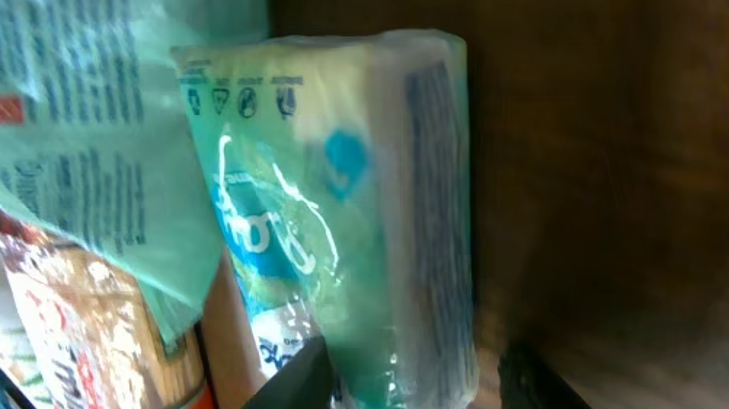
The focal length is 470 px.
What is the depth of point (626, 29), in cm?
6.6
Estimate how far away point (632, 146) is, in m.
0.07
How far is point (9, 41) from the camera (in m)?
0.08
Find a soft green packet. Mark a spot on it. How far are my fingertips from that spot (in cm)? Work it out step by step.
Where the fingertips would meet: pixel (413, 362), depth ≈ 9.5 cm
Soft green packet: pixel (329, 115), depth ≈ 6.7 cm
Forward = object depth − fingertip depth = 6.7 − 9.5 = -2.8 cm
Right of the fingertips ≈ -1.2 cm
Down from the fingertips ≈ -4.5 cm
Distance = √(forward² + right² + down²) = √((-2.8)² + (-1.2)² + (-4.5)²) = 5.4 cm
